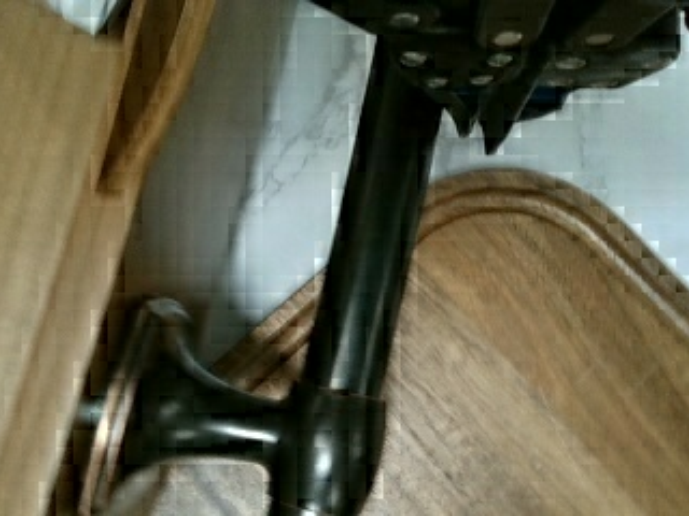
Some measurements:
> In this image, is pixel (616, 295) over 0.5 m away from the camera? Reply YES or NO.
NO
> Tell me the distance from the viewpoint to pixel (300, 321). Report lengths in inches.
It's 9.0 in away.
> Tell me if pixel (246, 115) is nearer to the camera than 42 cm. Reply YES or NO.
YES
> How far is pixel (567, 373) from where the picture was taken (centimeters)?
It's about 22.6 cm away.
